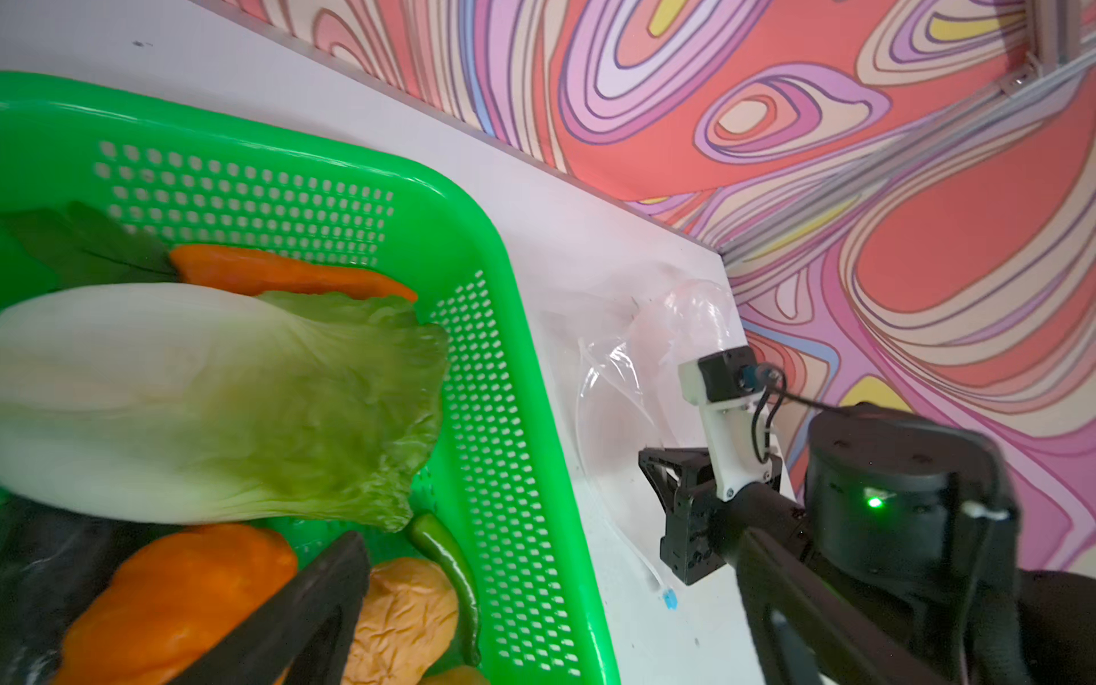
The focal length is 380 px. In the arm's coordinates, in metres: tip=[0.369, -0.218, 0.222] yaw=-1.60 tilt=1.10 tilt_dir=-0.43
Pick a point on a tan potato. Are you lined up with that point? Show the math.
Tan potato: at (405, 631)
Spot straight below the gripper: (342, 559)
Error right in the image: about 0.023 m
Error up in the image: about -0.030 m
Image right, in the arm's axes = (cos(yaw), sin(yaw)) = (cos(-1.60), sin(-1.60)) = (-0.029, -1.000)
Image up, in the arm's axes = (-sin(yaw), cos(yaw)) = (1.000, -0.029)
Move = error right * image right + error up * image up = 0.023 * (-0.029, -1.000) + (-0.030) * (1.000, -0.029) = (-0.031, -0.022) m
New position = tip + move = (0.369, -0.218) + (-0.031, -0.022) = (0.338, -0.240) m
Length of the move = sqrt((-0.031)^2 + (-0.022)^2) = 0.038 m
Lined up (within 0.02 m)? 0.038 >= 0.02, so no
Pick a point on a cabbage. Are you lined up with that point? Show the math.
Cabbage: at (192, 403)
Spot straight below the gripper: (342, 559)
Error right in the image: about -0.088 m
Error up in the image: about 0.051 m
Image right, in the arm's axes = (cos(yaw), sin(yaw)) = (cos(-1.60), sin(-1.60)) = (-0.029, -1.000)
Image up, in the arm's axes = (-sin(yaw), cos(yaw)) = (1.000, -0.029)
Move = error right * image right + error up * image up = -0.088 * (-0.029, -1.000) + 0.051 * (1.000, -0.029) = (0.054, 0.087) m
New position = tip + move = (0.369, -0.218) + (0.054, 0.087) = (0.423, -0.131) m
Length of the move = sqrt(0.054^2 + 0.087^2) = 0.102 m
Lined up (within 0.02 m)? 0.102 >= 0.02, so no
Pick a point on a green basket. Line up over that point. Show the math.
Green basket: at (192, 174)
Spot straight below the gripper: (342, 559)
Error right in the image: about -0.127 m
Error up in the image: about 0.163 m
Image right, in the arm's axes = (cos(yaw), sin(yaw)) = (cos(-1.60), sin(-1.60)) = (-0.029, -1.000)
Image up, in the arm's axes = (-sin(yaw), cos(yaw)) = (1.000, -0.029)
Move = error right * image right + error up * image up = -0.127 * (-0.029, -1.000) + 0.163 * (1.000, -0.029) = (0.167, 0.122) m
New position = tip + move = (0.369, -0.218) + (0.167, 0.122) = (0.536, -0.096) m
Length of the move = sqrt(0.167^2 + 0.122^2) = 0.207 m
Lined up to begin with (within 0.02 m)? 0.207 >= 0.02, so no
